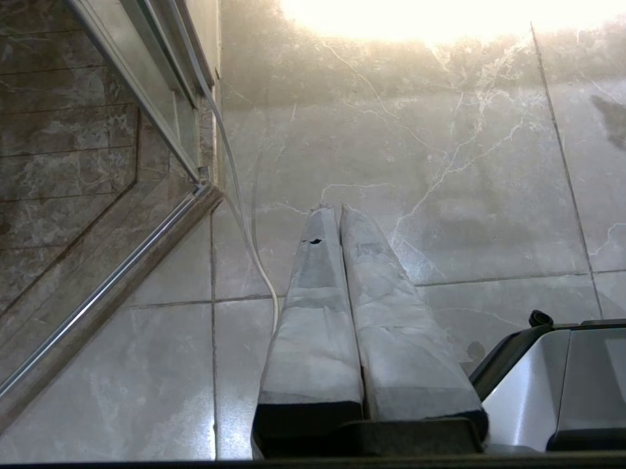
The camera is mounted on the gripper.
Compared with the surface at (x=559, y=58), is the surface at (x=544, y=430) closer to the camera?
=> Yes
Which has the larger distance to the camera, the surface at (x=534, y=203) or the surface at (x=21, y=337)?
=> The surface at (x=534, y=203)
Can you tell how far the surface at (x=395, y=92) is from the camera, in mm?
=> 731 mm
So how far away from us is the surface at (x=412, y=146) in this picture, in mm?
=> 704 mm
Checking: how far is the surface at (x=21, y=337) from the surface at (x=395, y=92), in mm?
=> 696 mm
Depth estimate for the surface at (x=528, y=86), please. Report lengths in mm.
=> 735 mm
